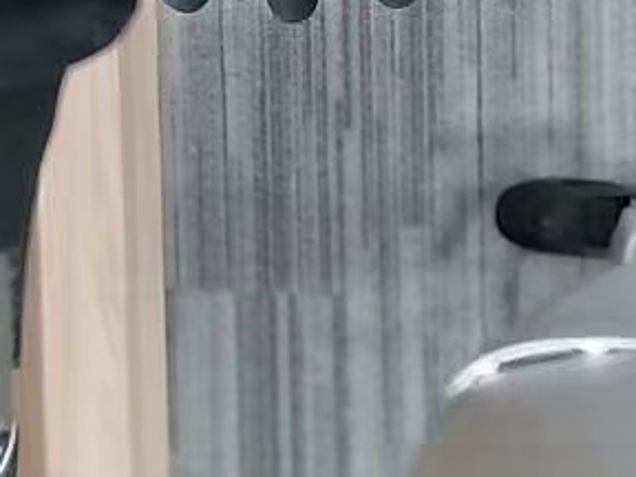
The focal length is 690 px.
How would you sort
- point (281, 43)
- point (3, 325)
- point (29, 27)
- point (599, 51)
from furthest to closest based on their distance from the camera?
point (281, 43) → point (599, 51) → point (3, 325) → point (29, 27)

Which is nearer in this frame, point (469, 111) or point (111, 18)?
point (111, 18)

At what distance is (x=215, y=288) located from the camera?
75.1 cm

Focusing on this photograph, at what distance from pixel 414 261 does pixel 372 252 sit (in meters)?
0.041

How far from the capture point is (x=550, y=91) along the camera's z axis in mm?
620

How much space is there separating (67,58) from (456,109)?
0.618 m

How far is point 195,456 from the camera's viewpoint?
2.543 feet

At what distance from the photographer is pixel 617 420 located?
0.418 ft

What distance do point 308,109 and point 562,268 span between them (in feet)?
0.916

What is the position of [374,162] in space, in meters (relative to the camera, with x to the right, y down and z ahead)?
(0.055, -0.075, 0.679)

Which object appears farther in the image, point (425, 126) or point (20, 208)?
point (425, 126)

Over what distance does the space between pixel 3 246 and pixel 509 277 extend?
614 mm

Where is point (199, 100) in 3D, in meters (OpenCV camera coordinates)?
(-0.129, -0.151, 0.738)

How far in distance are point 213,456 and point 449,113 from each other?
436 millimetres

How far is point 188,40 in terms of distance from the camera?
0.736 meters

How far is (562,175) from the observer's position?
24.59 inches

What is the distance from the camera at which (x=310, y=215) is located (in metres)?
0.706

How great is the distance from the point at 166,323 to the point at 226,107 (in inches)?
9.77

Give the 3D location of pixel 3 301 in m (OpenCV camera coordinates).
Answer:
(-0.035, 0.007, 0.076)

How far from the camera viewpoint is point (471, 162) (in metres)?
0.649

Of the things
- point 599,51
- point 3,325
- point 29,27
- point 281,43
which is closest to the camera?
point 29,27

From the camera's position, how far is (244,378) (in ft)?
2.452

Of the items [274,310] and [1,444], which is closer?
[1,444]
